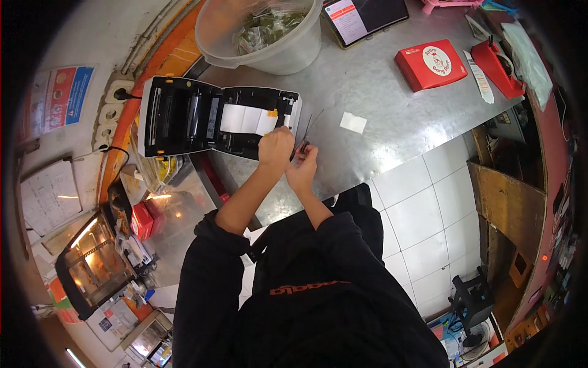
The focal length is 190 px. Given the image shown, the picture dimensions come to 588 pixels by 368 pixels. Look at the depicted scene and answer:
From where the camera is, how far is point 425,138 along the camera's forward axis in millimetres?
389

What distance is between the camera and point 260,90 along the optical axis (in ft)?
1.282

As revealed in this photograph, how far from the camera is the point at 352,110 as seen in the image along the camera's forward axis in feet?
1.408

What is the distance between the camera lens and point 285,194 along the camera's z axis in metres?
0.532

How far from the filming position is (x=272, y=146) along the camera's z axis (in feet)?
1.122

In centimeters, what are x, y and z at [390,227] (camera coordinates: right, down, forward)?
(66.3, 24.1, 122.4)

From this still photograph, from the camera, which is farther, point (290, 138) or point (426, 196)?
point (426, 196)

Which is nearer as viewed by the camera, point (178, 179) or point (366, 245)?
point (366, 245)

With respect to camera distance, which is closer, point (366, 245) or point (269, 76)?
point (366, 245)

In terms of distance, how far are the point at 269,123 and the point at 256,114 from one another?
0.040 m

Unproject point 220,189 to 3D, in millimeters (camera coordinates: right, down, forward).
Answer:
(-241, -14, 557)

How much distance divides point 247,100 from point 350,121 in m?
0.255

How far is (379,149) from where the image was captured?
43.4 centimetres

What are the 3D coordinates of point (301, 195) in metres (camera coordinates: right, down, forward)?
(0.009, 0.004, 0.413)

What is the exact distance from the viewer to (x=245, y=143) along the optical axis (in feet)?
1.670

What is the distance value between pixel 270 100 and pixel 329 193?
0.279 metres

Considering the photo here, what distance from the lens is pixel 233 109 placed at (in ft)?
1.233

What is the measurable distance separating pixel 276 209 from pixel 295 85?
35.8 cm

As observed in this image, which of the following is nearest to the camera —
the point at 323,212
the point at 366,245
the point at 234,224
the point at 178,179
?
the point at 234,224

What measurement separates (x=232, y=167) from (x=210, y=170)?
81mm

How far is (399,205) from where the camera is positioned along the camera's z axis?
1.153 m

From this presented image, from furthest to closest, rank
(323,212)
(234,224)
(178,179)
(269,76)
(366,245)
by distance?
(178,179)
(269,76)
(323,212)
(366,245)
(234,224)

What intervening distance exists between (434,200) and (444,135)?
92.8 centimetres
